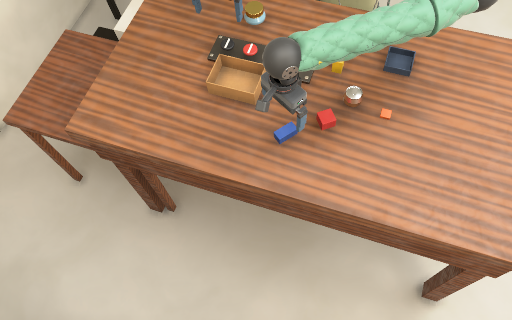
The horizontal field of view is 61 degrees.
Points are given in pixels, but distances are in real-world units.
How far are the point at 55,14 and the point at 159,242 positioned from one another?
4.604ft

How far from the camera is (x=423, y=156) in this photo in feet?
3.808

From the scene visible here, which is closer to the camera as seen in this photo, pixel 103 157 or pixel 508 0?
pixel 103 157

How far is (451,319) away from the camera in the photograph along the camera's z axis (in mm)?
1666

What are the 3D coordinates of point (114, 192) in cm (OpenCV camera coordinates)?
(-65.5, 15.1, 200.2)

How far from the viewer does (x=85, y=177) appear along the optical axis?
204.7cm

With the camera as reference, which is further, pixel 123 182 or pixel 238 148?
pixel 123 182

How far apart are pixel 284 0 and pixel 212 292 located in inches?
45.55

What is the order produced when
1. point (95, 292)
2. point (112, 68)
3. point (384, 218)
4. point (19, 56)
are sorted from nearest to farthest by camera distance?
point (384, 218) → point (112, 68) → point (95, 292) → point (19, 56)

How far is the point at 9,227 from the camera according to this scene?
6.419ft

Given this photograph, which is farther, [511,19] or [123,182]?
[511,19]

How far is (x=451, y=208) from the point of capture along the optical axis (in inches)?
42.95

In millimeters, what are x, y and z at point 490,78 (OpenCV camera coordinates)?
(683, -237, 1259)

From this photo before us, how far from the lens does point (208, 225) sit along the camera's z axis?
1.900 m

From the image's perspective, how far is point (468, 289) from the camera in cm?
171.1

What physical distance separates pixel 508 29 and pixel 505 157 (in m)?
1.487

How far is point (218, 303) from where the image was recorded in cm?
174.8

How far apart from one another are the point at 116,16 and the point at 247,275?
1653 millimetres

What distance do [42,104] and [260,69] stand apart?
2.757ft

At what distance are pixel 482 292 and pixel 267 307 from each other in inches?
33.44

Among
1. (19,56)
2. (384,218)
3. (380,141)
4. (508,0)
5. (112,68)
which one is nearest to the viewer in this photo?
(384,218)

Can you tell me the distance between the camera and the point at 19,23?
6.977 ft

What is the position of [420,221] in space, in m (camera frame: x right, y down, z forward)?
(0.411, 0.154, 1.081)
